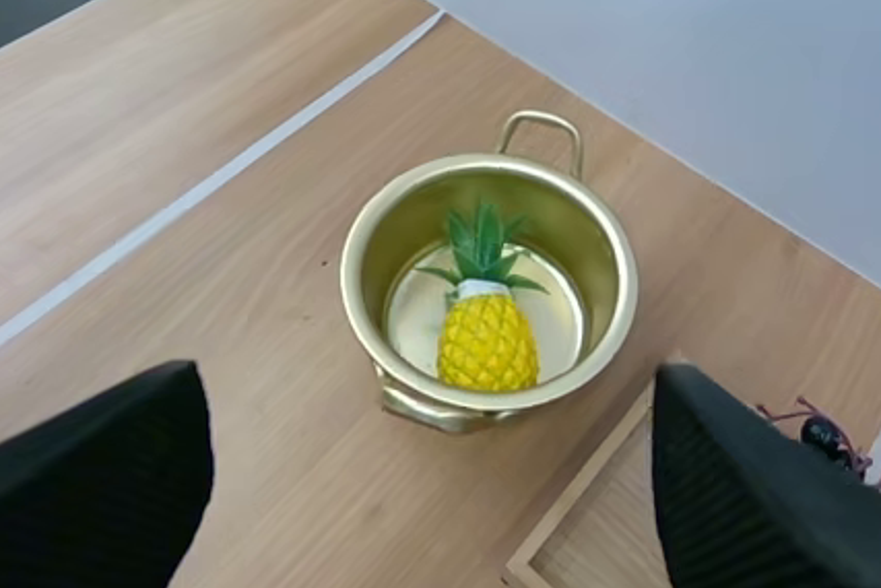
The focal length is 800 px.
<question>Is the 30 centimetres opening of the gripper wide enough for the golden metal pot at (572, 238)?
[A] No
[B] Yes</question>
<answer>B</answer>
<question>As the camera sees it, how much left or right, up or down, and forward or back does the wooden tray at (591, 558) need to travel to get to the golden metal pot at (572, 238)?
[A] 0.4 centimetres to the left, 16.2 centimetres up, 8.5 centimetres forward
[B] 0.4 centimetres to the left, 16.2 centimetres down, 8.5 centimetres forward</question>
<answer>A</answer>
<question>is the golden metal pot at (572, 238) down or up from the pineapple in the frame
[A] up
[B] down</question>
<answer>A</answer>
